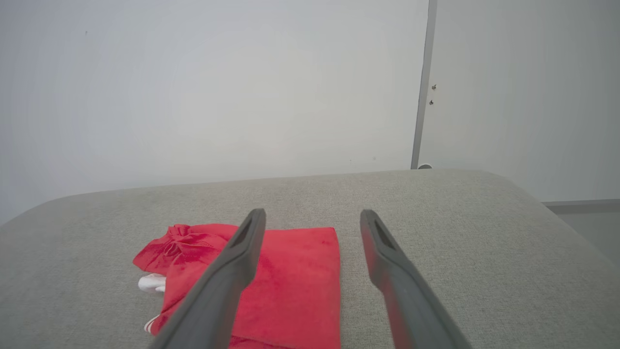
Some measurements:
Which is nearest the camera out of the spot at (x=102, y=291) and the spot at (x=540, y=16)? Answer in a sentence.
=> Depth-wise, of the spot at (x=102, y=291) and the spot at (x=540, y=16), the nearer is the spot at (x=102, y=291).
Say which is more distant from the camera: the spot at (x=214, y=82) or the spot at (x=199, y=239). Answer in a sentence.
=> Of the pair the spot at (x=214, y=82) and the spot at (x=199, y=239), the one farther out is the spot at (x=214, y=82).
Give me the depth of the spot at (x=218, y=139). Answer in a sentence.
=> The estimated depth of the spot at (x=218, y=139) from the camera is 25.9 inches.
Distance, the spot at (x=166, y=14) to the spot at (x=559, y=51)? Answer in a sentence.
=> The segment joining the spot at (x=166, y=14) and the spot at (x=559, y=51) has a length of 34.7 inches.
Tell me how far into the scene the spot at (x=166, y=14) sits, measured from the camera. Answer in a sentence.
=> Looking through the camera, the spot at (x=166, y=14) is about 19.9 inches away.
